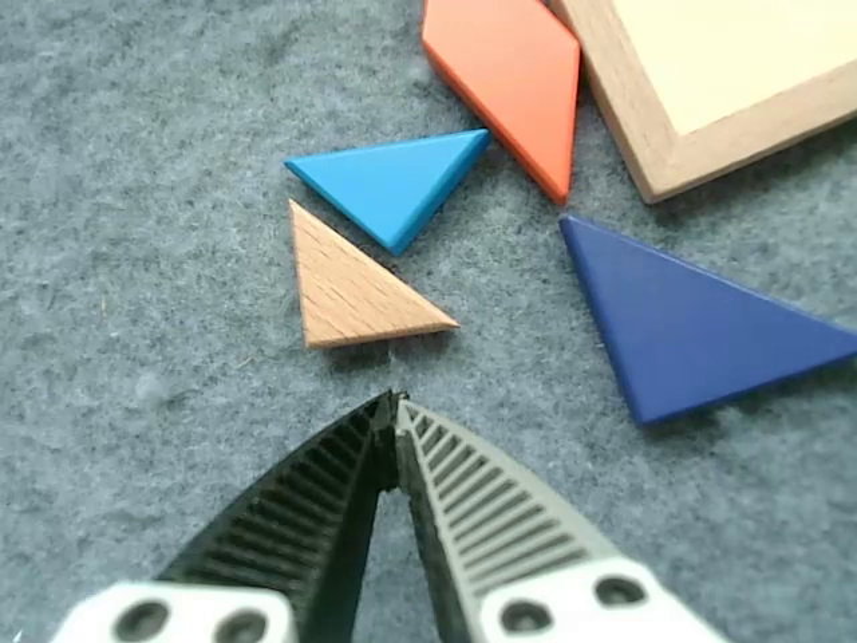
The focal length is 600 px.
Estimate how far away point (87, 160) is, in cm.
15.8
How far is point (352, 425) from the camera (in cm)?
11.9
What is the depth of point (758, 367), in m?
0.119
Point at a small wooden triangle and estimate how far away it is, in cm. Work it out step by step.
Pixel: (348, 288)
Opposite edges: (312, 348), (375, 261)
Span in pixels = √((375 - 312)² + (348 - 261)²) = 107 px
Physical span ≈ 2.4 cm
Depth = focal length × physical span / span in pixels = 600 × 2.4 / 107 = 13.5 cm
